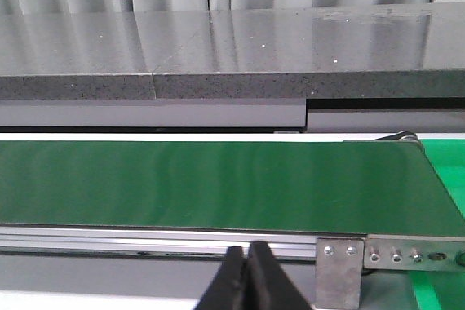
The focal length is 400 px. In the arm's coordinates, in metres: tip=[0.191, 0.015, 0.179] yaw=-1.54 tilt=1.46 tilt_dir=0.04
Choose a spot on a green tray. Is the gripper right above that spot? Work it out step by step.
Green tray: pixel (462, 306)
Spot straight below the gripper: below the image
Error right in the image ≈ 0.158 m
Error up in the image ≈ 0.140 m
Image right, in the arm's axes = (cos(yaw), sin(yaw)) = (cos(-1.54), sin(-1.54)) = (0.031, -1.000)
Image up, in the arm's axes = (-sin(yaw), cos(yaw)) = (1.000, 0.031)
Move = error right × image right + error up × image up = 0.158 × (0.031, -1.000) + 0.140 × (1.000, 0.031) = (0.145, -0.154) m
New position = tip + move = (0.191, 0.015) + (0.145, -0.154) = (0.336, -0.139) m
Length of the move = √(0.145² + (-0.154)²) = 0.212 m
Lined up (within 0.02 m)? 0.212 ≥ 0.02, so no
